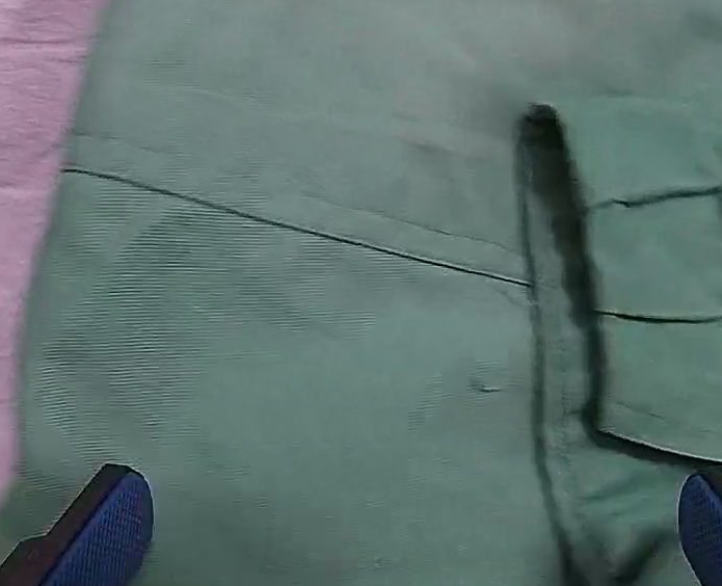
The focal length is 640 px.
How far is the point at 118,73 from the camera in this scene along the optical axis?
13.0 centimetres

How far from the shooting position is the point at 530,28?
0.15 metres

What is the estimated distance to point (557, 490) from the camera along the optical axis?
137 millimetres

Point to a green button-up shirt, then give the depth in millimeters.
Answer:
[366,222], 136 millimeters

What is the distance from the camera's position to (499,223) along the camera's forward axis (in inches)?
5.66

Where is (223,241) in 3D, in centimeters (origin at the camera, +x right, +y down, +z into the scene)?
(-2.8, -1.0, 12.7)

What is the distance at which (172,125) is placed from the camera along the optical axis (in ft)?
0.43

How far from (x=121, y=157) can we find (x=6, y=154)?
0.04 meters

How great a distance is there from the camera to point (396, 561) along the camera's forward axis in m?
0.13

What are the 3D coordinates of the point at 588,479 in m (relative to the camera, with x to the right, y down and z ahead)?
(0.052, 0.044, 0.138)

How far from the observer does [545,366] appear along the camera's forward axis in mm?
142

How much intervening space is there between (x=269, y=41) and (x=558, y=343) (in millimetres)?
97

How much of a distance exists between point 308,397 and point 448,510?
0.04m

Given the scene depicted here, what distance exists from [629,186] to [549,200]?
2.1 centimetres

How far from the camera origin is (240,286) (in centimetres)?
12.6
